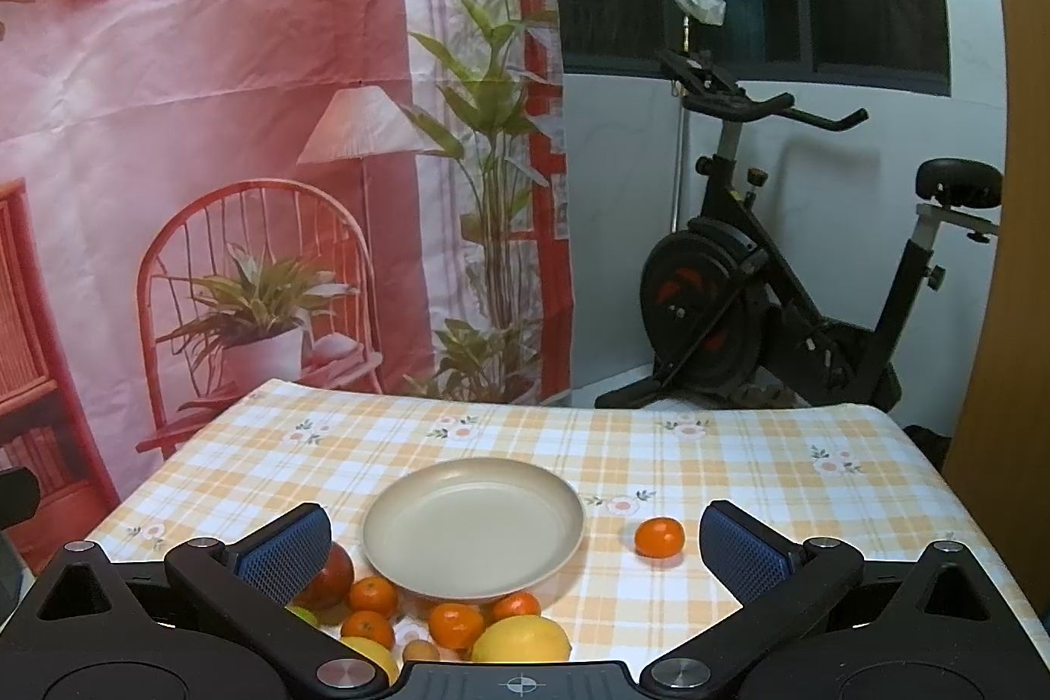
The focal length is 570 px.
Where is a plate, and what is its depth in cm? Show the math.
Pixel: (458, 530)
Endpoints: (362, 529), (582, 529)
Size in the image = 582 - 362 = 220 px
Physical size ~ 19.4 cm
Distance from the camera = focal length * physical size / size in the image = 570 * 19.4 / 220 = 50.3 cm
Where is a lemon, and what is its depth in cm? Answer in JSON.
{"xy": [526, 636], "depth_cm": 33.5}
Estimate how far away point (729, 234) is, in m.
1.377
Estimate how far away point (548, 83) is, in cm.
109.2
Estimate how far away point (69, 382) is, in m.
0.635
